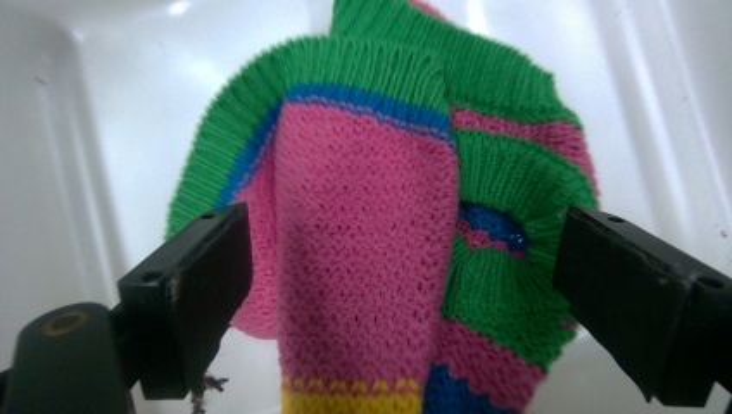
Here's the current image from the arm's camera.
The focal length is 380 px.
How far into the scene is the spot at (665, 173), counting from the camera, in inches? I'd say 5.8 in.
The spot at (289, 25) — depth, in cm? That's 15.3 cm.
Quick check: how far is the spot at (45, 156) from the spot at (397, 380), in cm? About 16.1 cm.
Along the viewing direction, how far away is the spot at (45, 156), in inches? Close to 5.9 in.
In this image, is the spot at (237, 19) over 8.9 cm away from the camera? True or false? true
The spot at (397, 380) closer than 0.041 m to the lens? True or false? false
